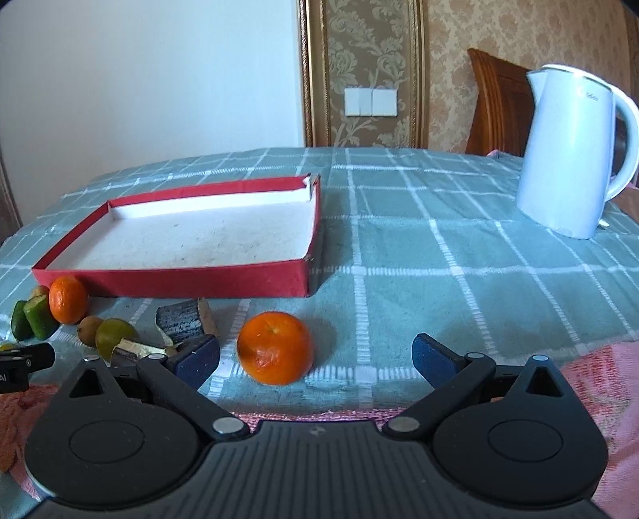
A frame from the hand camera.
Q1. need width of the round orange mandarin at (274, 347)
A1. 0.043 m

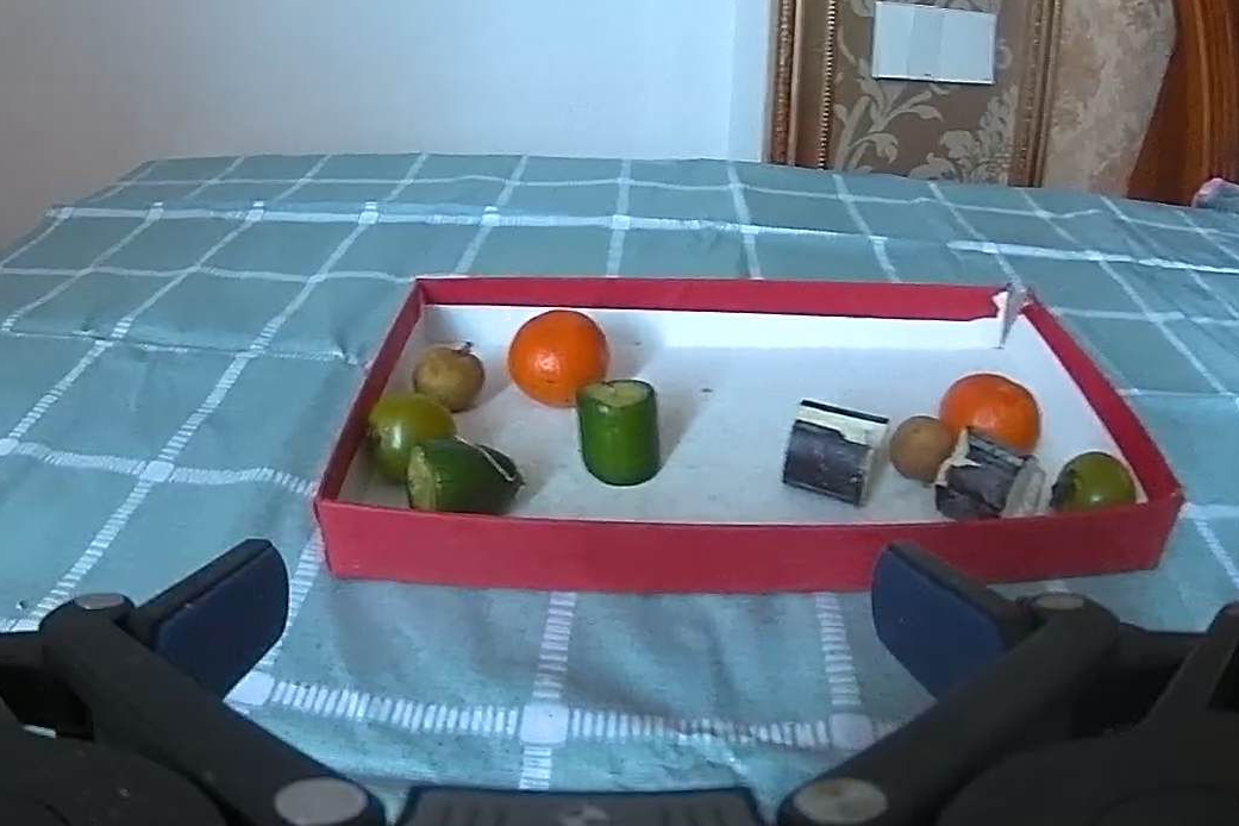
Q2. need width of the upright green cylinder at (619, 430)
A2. 0.030 m

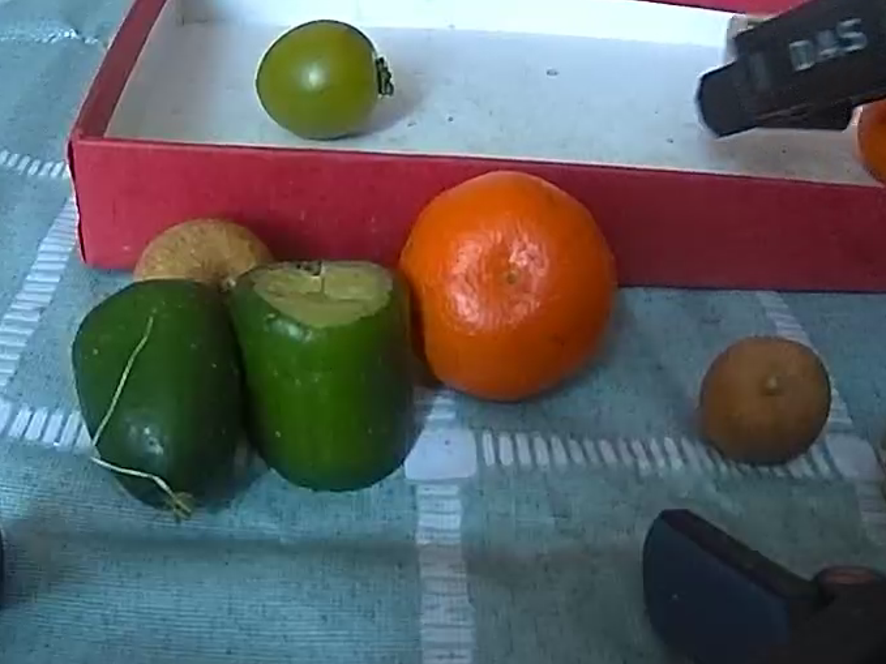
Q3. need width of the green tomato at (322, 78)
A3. 0.035 m

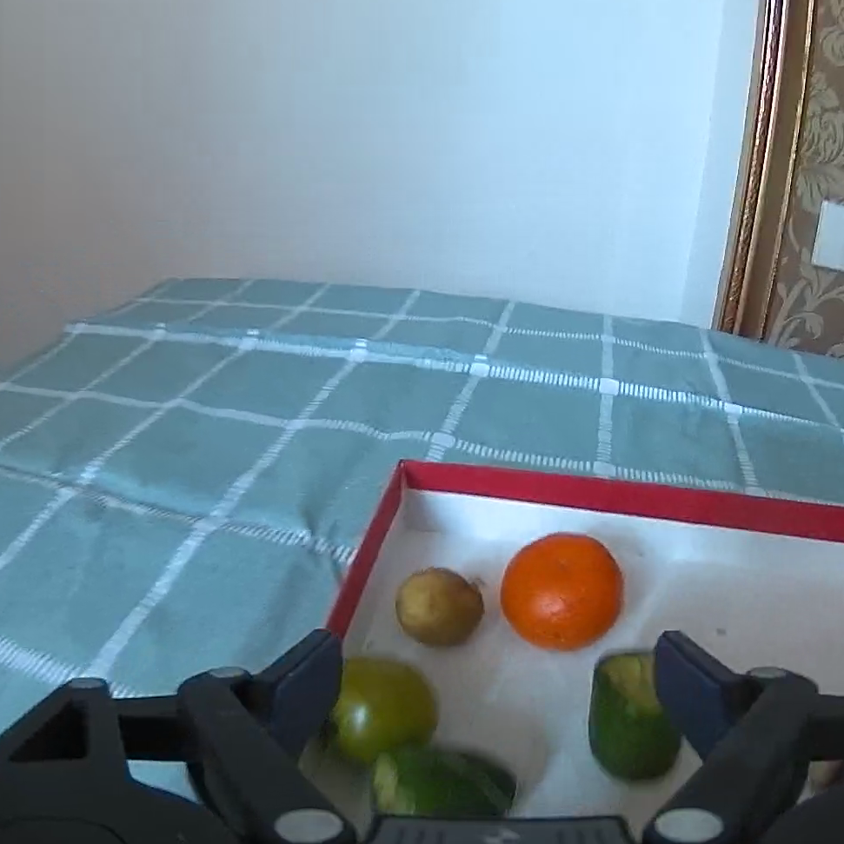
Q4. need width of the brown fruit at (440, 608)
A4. 0.031 m

